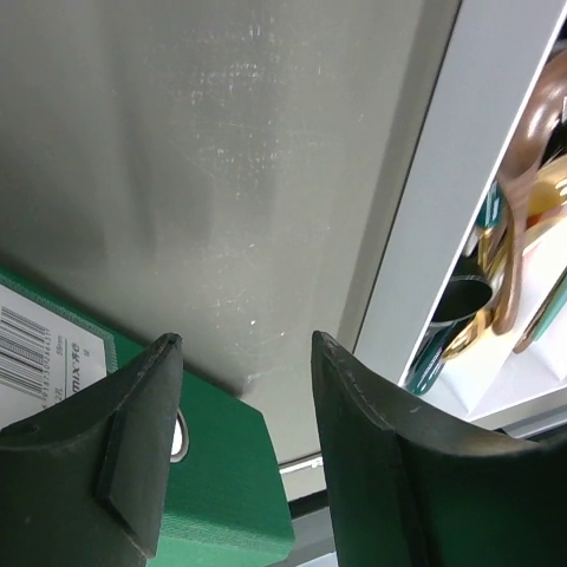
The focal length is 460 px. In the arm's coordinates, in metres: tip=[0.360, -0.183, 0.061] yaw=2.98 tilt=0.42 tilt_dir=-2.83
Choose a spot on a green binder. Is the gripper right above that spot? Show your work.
Green binder: at (226, 507)
Where the gripper would land: (202, 265)
Offset right in the image ≈ -0.015 m, after correcting for the viewing angle (in raw pixels, the point is right of the landing spot)
Offset up in the image ≈ -0.062 m
Image right, in the arm's axes = (cos(yaw), sin(yaw)) = (cos(2.98), sin(2.98)) = (-0.987, 0.161)
Image up, in the arm's axes = (-sin(yaw), cos(yaw)) = (-0.161, -0.987)
Move = offset right × image right + offset up × image up = -0.015 × (-0.987, 0.161) + (-0.062) × (-0.161, -0.987) = (0.025, 0.059) m
Target = tip + move = (0.360, -0.183) + (0.025, 0.059) = (0.385, -0.124) m
Length of the move = √(0.025² + 0.059²) = 0.064 m
Lined up (within 0.02 m)? 0.064 ≥ 0.02, so no
